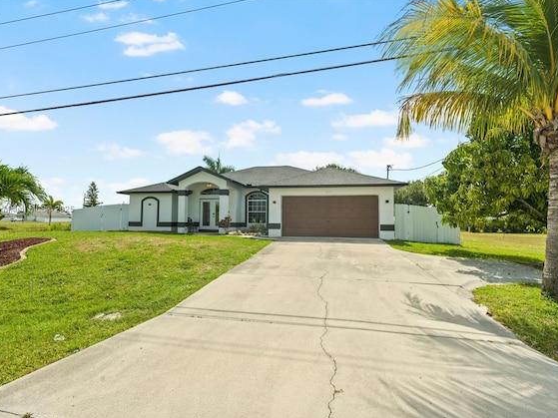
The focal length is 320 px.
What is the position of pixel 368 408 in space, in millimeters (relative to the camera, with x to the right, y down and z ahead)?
(873, 1952, 3201)

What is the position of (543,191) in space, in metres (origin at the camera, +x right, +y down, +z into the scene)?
(8.32, -0.56, 10.58)

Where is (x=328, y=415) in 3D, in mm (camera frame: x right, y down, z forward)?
(466, 1949, 3072)

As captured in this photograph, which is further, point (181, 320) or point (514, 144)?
point (514, 144)

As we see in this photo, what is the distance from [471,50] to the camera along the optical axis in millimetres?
6594

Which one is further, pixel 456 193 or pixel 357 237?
pixel 357 237

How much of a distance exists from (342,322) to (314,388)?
2109mm

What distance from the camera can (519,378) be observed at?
388cm

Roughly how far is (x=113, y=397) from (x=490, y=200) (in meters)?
12.3

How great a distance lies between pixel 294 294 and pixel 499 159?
8.56 meters

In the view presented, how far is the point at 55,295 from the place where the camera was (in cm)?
715

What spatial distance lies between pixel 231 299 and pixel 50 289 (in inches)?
179

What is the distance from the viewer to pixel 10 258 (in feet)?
33.1

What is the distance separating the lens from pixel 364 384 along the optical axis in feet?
11.9

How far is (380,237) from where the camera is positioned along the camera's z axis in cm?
1802

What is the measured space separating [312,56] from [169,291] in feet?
21.9

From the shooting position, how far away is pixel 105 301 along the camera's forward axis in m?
6.74

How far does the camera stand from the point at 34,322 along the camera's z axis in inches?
226

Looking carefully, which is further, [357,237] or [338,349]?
[357,237]

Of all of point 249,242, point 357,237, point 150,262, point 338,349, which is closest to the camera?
point 338,349

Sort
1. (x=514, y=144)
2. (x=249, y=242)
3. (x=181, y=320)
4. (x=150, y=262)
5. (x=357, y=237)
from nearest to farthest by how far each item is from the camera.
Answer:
(x=181, y=320), (x=150, y=262), (x=514, y=144), (x=249, y=242), (x=357, y=237)

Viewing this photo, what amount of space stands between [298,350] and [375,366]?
1002 millimetres

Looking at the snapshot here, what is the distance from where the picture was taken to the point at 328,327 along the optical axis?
529 centimetres
